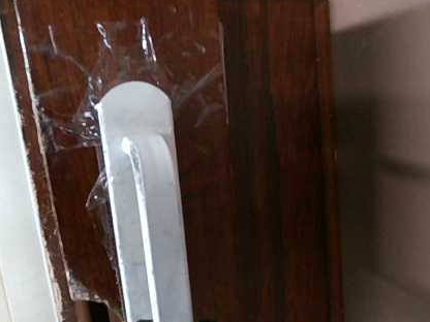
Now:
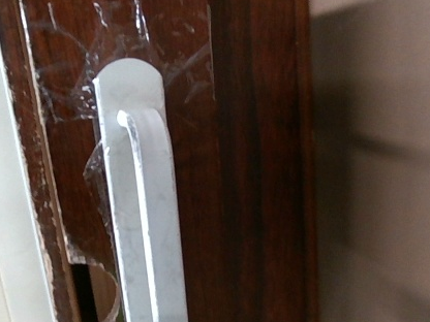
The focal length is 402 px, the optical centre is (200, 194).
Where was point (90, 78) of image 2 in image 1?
[93, 104]
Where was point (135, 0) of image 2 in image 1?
[142, 20]
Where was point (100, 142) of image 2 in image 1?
[104, 171]
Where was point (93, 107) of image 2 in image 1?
[96, 134]
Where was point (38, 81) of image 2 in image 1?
[38, 107]
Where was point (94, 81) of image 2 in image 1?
[97, 106]
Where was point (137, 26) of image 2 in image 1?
[144, 47]
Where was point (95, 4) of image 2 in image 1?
[98, 25]
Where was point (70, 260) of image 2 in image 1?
[73, 297]
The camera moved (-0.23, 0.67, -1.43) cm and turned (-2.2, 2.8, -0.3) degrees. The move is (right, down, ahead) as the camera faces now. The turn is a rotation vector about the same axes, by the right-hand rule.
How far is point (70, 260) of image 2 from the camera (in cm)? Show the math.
Same point in image 1: (73, 297)
Lens distortion: small
Corrected for the turn = (73, 297) rotated by (2.2, -2.8, 0.3) degrees = (52, 282)
Shift in y = 282 - 260 = 22 px
Pixels from centre = 282 - 194 = 88 px
Depth = (focal length · move down - pixels from centre · move ahead) / shift = (402 · 0.67 - 88 · (-1.43)) / 22 = (269.34 - (-125.84)) / 22 = 395.18 / 22 = 18.0 cm
